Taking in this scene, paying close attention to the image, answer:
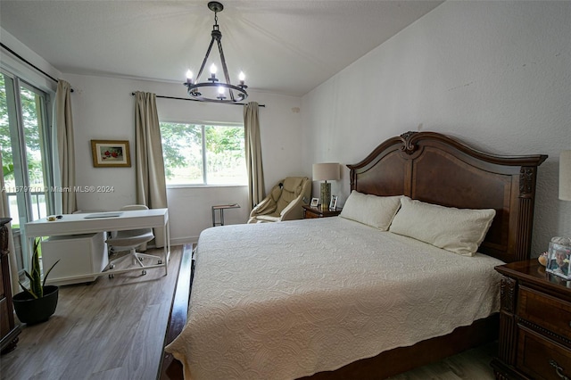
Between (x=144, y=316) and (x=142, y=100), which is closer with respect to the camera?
(x=144, y=316)

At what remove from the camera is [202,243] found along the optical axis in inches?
78.5

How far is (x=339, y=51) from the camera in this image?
286 centimetres

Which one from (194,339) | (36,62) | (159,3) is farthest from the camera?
(36,62)

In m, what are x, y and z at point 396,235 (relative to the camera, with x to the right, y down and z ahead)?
(0.96, 0.39, 2.09)

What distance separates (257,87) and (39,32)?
8.67 feet

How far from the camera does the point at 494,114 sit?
175 cm

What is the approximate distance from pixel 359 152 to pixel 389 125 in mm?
565

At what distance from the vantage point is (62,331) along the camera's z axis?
1.91m

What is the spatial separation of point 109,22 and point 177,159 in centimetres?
212

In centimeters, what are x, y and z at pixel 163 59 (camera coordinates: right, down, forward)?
(-152, -163, 304)

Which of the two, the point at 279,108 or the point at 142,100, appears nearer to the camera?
the point at 142,100

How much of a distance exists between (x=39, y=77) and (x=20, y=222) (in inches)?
68.5

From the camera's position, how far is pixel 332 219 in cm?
277

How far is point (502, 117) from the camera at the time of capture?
1.71 metres

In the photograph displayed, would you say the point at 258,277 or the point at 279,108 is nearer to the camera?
the point at 258,277

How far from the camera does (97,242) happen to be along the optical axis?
272 centimetres

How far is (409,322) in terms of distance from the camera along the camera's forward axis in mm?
1249

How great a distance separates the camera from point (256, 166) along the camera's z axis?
14.2 feet

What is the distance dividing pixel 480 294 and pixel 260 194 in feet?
11.2

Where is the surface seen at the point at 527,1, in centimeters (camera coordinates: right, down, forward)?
(155, -121, 156)

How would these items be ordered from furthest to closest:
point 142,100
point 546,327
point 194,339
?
point 142,100 > point 546,327 > point 194,339

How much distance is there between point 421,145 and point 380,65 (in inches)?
45.4
